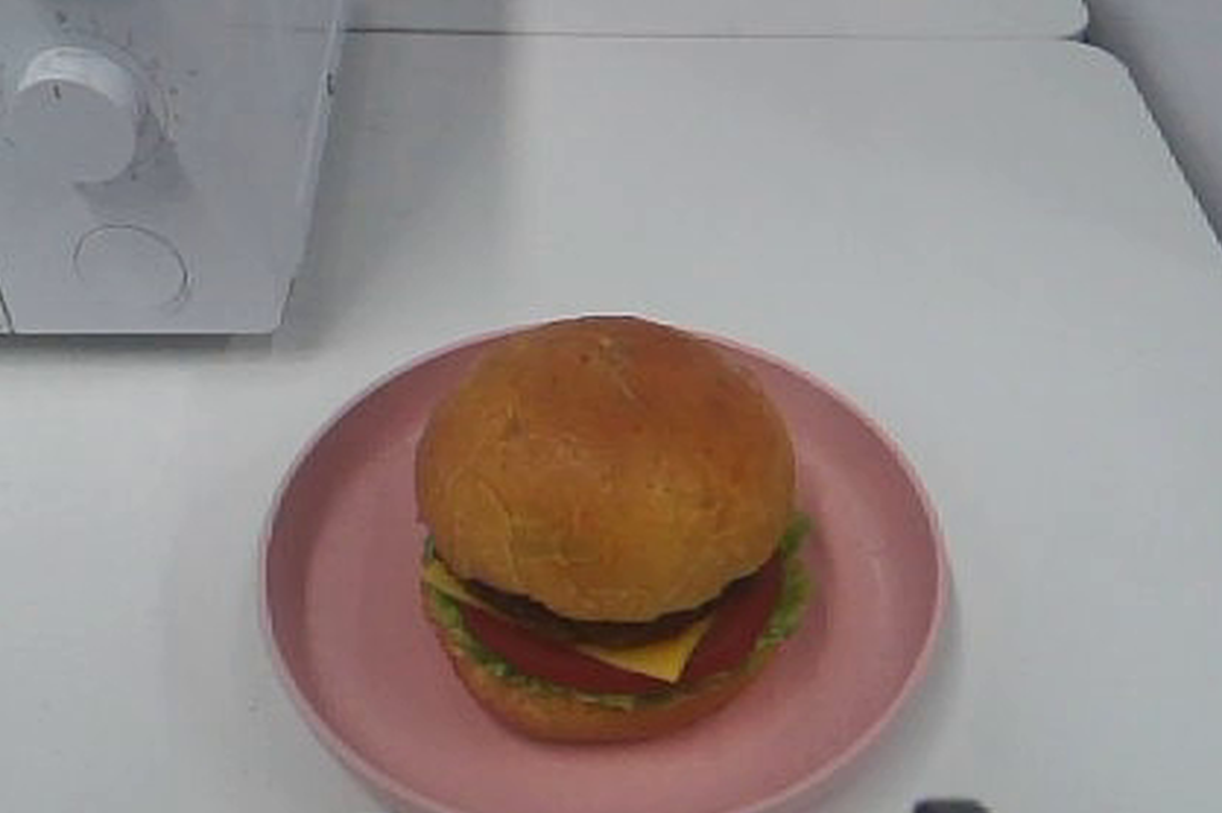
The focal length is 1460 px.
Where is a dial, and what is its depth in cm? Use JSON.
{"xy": [77, 112], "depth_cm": 43.2}
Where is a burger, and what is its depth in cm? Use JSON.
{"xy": [603, 478], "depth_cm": 36.5}
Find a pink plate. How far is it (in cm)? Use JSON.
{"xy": [375, 685], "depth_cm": 42.4}
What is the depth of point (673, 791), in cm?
40.4
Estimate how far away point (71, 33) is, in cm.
43.2
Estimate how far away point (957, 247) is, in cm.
59.7
